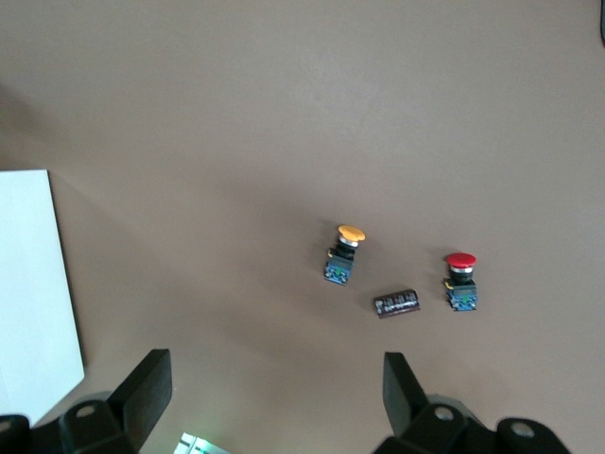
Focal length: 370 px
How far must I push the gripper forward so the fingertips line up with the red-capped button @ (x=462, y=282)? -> 34.2 centimetres
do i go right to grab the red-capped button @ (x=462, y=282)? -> yep
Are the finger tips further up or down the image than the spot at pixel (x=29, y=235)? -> down
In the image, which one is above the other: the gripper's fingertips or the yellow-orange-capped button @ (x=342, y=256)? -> the yellow-orange-capped button @ (x=342, y=256)
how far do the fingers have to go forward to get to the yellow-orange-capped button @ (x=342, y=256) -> 35.6 centimetres
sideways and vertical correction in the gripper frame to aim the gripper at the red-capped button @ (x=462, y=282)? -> 23.6 centimetres to the right, 5.6 centimetres down
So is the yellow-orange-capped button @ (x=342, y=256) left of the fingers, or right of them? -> right
